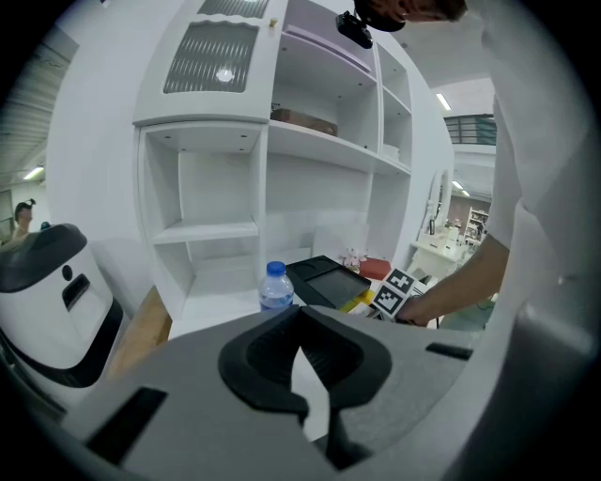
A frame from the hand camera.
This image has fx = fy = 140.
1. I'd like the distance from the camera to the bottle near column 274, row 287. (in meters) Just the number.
0.229
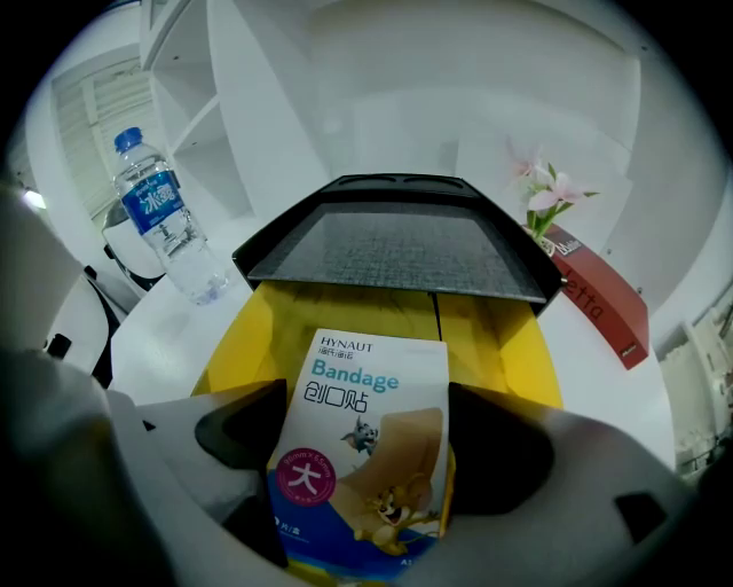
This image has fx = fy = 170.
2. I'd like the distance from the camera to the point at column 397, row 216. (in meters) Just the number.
0.160
